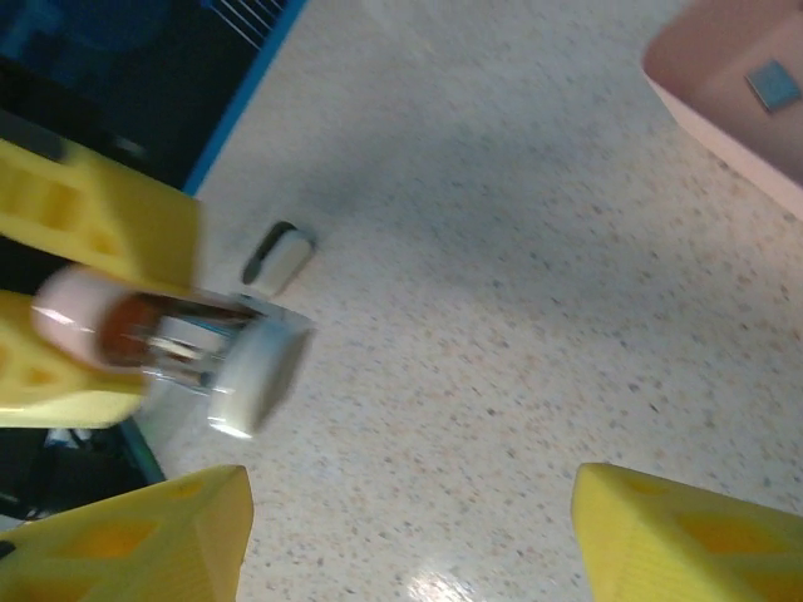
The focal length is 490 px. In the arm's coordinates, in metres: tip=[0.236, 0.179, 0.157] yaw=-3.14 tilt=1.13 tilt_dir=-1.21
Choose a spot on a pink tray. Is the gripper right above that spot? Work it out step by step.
Pink tray: at (698, 62)
Going straight down, the gripper lands at: (634, 547)
Error right in the picture ≈ 0.088 m
Error up in the picture ≈ 0.209 m
Picture right, in the arm's axes = (cos(yaw), sin(yaw)) = (cos(-3.14), sin(-3.14)) = (-1.000, -0.002)
Picture up, in the arm's axes = (-sin(yaw), cos(yaw)) = (0.002, -1.000)
Move = error right × picture right + error up × picture up = 0.088 × (-1.000, -0.002) + 0.209 × (0.002, -1.000) = (-0.088, -0.209) m
Target = tip + move = (0.236, 0.179) + (-0.088, -0.209) = (0.148, -0.030) m
Distance to move = √((-0.088)² + (-0.209)²) = 0.227 m
Lined up (within 0.02 m)? 0.227 ≥ 0.02, so no
